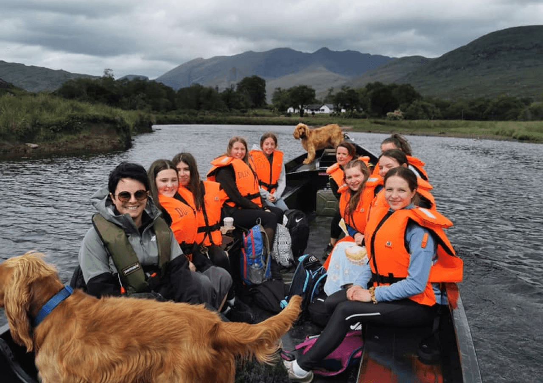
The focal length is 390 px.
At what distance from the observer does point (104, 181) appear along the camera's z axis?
600 inches

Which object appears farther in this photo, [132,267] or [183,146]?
[183,146]

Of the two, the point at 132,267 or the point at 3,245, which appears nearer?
the point at 132,267

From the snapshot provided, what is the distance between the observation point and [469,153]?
28219mm

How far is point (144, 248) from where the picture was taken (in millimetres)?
2744

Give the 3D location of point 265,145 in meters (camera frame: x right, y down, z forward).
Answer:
(-0.11, -0.80, 6.73)

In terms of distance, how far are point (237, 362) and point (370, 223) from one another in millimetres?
1638

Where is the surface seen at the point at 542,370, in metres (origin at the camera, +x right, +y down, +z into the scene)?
(3.22, 2.13, 4.59)

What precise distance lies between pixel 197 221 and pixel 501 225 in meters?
9.64

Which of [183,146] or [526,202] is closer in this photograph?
[526,202]

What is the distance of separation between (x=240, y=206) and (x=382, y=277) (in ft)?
9.25

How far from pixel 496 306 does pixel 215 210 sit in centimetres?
494

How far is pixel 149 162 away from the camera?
20906mm

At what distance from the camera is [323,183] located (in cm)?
916

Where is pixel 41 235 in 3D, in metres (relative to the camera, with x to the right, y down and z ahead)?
(-5.38, 1.03, 9.01)

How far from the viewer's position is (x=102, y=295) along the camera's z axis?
233 cm

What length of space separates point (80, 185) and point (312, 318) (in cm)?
1275

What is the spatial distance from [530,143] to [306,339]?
39187 mm

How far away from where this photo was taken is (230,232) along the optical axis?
514 centimetres

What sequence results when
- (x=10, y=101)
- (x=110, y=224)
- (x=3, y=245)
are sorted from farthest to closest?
(x=10, y=101) > (x=3, y=245) > (x=110, y=224)

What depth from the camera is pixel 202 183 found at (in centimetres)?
434

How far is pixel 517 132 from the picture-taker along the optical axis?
40.8 m

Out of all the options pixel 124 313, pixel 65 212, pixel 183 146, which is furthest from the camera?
pixel 183 146
